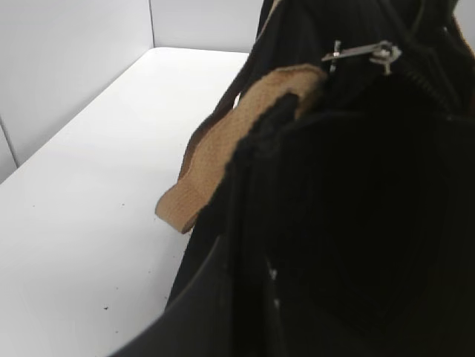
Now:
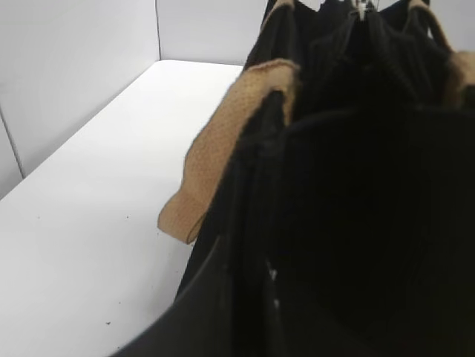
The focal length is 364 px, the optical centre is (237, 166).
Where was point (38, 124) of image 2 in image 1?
[32, 113]
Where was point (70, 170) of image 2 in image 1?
[65, 159]
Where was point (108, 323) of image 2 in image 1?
[106, 308]
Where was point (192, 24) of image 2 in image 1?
[186, 11]
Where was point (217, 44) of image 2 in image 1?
[212, 31]
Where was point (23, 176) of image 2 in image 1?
[17, 166]
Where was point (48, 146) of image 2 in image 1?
[42, 135]
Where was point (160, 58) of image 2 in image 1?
[154, 45]
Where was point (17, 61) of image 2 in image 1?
[7, 48]
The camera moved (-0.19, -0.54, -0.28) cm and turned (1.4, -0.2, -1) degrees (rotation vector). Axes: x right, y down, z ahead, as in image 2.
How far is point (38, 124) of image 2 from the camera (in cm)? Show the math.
In image 1: (32, 113)
Lens distortion: small
With the camera's turn undone = (32, 113) rotated by (-1.4, 0.2, 1) degrees = (35, 119)
Disparity in y = 119 - 124 = -5 px, too small to triangulate
Depth by eye: about 39.8 cm
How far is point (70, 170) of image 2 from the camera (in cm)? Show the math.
In image 1: (65, 159)
Lens distortion: small
With the camera's turn undone = (65, 159) rotated by (-1.4, 0.2, 1) degrees = (67, 165)
Disparity in y = 165 - 170 = -5 px, too small to triangulate
Depth by eye: about 39.1 cm
